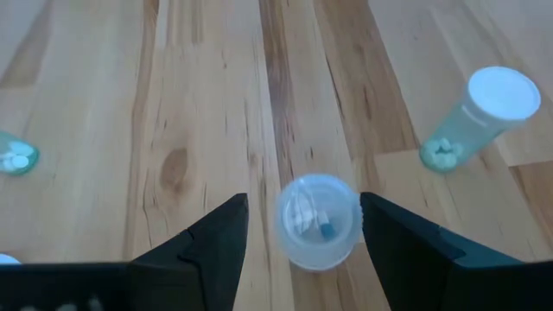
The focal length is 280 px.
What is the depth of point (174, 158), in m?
0.177
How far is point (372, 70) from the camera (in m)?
0.193
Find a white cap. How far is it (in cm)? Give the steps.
Location: (504, 93)
Opposite edges: (479, 70), (527, 118)
Apparent span = √((527 - 479)² + (118 - 70)²) = 68 px
Actual span ≈ 2.6 cm
Depth = focal length × actual span / apparent span = 280 × 2.6 / 68 = 10.7 cm
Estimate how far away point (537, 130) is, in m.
0.166
